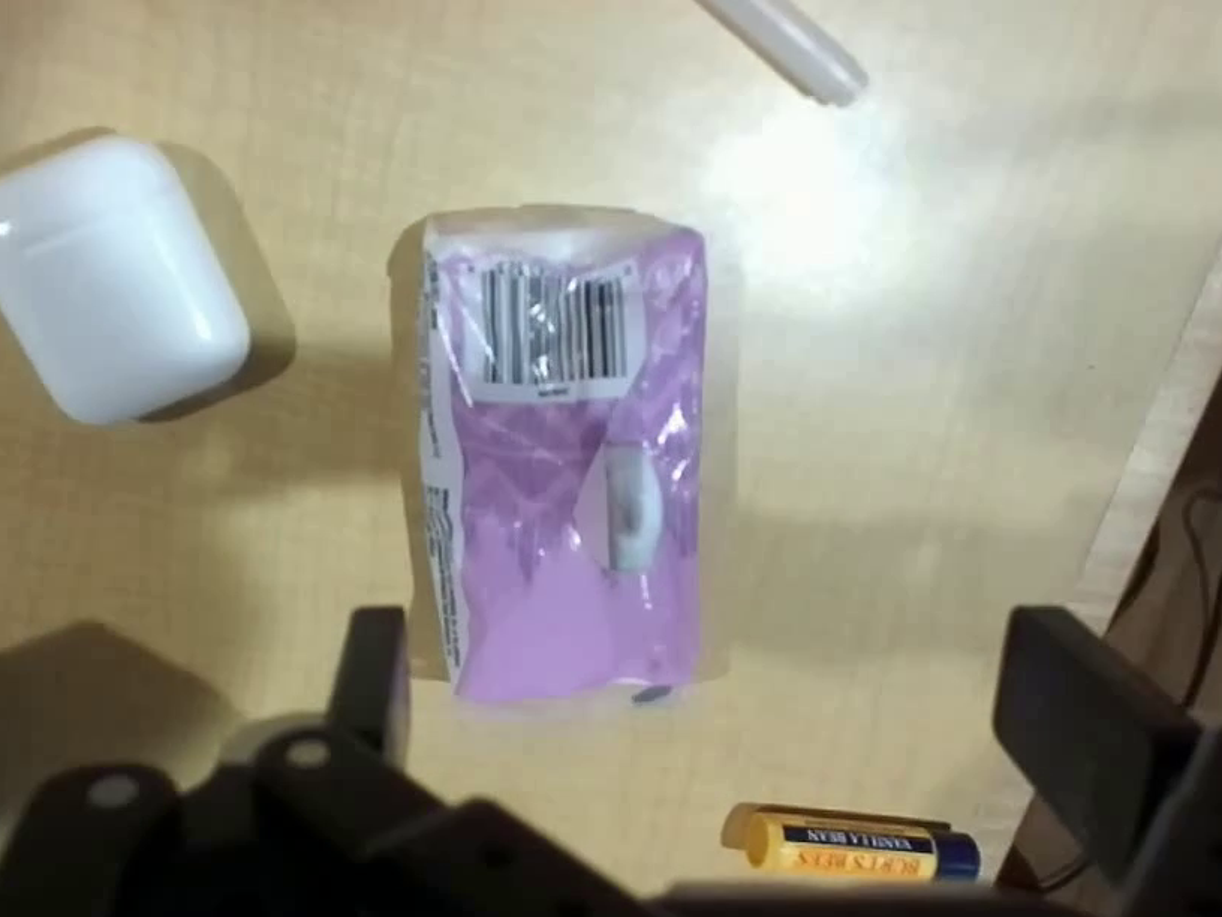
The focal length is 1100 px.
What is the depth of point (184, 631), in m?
0.273
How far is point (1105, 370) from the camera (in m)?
0.291
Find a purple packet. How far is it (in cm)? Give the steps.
Pixel: (572, 480)
Endpoints: (563, 209), (563, 695)
Apparent span = 695 − 209 = 486 px
Real span ≈ 11.4 cm
Depth = focal length × real span ÷ apparent span = 1100 × 11.4 ÷ 486 = 25.8 cm
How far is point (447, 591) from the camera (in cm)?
26.0
